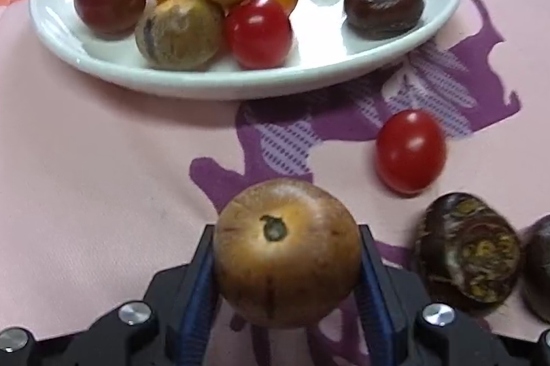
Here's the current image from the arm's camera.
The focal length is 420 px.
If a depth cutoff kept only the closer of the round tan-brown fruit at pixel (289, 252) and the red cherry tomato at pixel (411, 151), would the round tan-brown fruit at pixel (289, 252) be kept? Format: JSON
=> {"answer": "yes"}
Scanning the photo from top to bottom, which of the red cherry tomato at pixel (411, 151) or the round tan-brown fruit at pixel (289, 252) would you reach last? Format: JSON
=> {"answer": "the round tan-brown fruit"}
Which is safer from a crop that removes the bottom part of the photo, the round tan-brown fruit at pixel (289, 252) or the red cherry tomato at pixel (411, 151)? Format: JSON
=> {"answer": "the red cherry tomato"}
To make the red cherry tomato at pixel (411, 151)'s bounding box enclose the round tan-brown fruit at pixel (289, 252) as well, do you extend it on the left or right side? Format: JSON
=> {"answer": "left"}
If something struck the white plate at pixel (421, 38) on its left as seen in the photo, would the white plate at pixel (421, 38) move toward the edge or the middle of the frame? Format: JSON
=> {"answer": "the edge"}
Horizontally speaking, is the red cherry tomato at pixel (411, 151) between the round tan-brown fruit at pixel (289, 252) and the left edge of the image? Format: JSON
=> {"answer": "no"}
